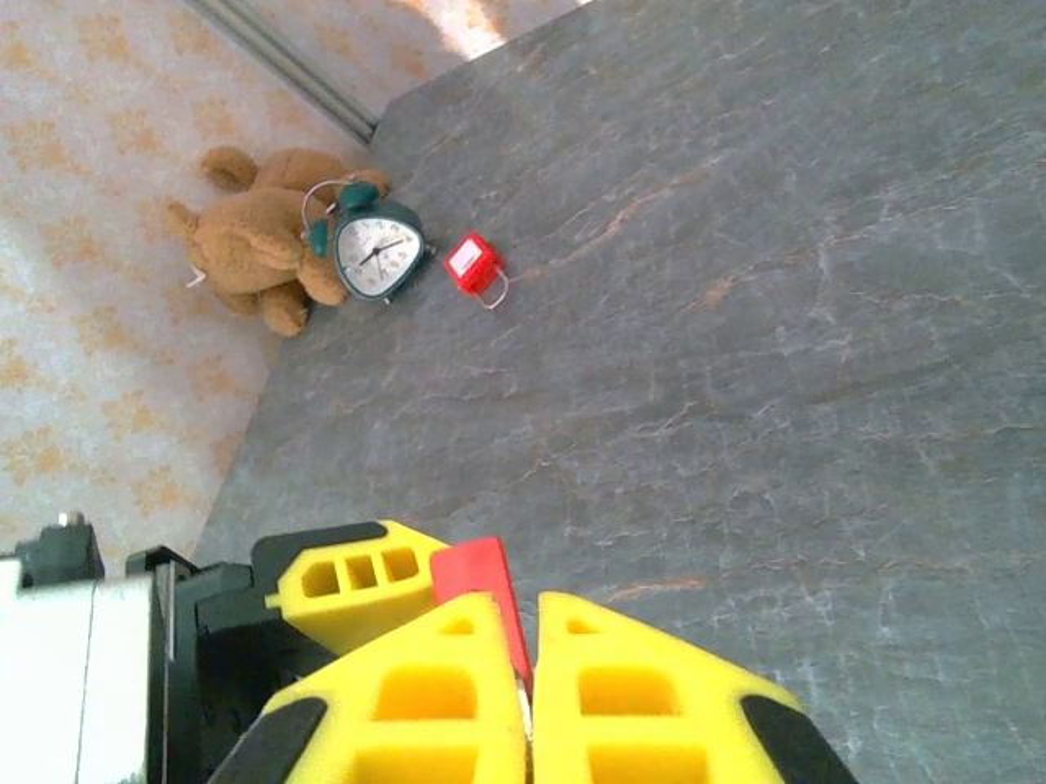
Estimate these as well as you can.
compared to the red padlock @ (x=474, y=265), the teddy bear is more to the left in this shot.
From the teddy bear @ (x=252, y=253), the spot where the clock @ (x=371, y=236) is lies, in the camera's frame, 13.6 centimeters right, 0.2 centimeters up and 6.4 centimeters back.
